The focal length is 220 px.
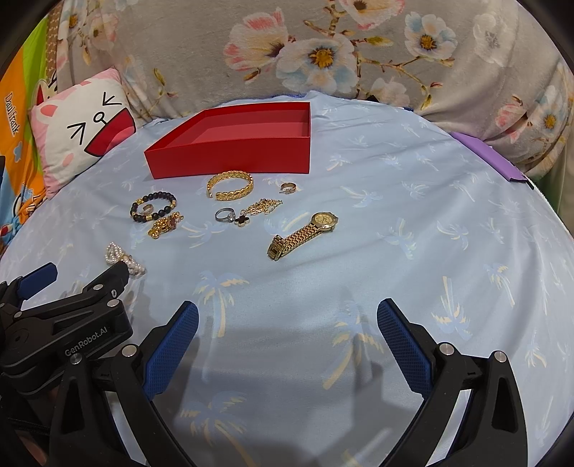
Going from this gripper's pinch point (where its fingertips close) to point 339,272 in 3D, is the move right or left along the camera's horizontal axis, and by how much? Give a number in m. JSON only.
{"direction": "right", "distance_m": 0.038}

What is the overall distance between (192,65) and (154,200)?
0.497m

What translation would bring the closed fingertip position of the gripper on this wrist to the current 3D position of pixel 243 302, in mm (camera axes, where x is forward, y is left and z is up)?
(21, 33, -6)

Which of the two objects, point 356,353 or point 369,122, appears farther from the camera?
point 369,122

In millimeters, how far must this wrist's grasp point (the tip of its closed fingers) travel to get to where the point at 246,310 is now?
36

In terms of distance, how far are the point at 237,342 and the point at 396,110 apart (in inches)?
23.34

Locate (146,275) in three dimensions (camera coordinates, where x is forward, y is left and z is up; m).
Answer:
(0.166, 0.125, -0.030)

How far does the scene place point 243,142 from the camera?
251mm

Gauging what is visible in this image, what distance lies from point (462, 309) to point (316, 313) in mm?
122

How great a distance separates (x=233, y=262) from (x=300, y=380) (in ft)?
0.341

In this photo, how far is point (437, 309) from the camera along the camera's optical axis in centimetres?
13.6

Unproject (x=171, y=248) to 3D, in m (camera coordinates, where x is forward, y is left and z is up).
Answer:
(0.189, 0.110, -0.006)

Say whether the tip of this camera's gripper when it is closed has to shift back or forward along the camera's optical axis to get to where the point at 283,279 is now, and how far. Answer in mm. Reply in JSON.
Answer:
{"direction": "forward", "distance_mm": 33}

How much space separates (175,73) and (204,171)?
19.09 inches

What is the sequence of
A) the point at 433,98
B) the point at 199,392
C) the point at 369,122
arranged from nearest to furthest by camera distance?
the point at 199,392
the point at 369,122
the point at 433,98

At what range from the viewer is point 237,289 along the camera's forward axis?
15.7cm

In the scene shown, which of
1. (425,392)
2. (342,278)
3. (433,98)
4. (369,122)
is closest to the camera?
(425,392)

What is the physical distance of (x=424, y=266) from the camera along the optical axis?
164 mm

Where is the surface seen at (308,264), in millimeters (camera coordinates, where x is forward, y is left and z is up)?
(172, -16, -18)

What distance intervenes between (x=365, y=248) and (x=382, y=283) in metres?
0.036

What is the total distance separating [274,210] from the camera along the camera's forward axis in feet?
0.734

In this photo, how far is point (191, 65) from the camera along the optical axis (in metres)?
0.442

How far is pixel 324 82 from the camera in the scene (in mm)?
503

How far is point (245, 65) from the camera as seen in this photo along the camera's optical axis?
0.464 meters

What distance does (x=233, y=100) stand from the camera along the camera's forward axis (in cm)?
55.7

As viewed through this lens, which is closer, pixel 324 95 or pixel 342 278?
pixel 342 278
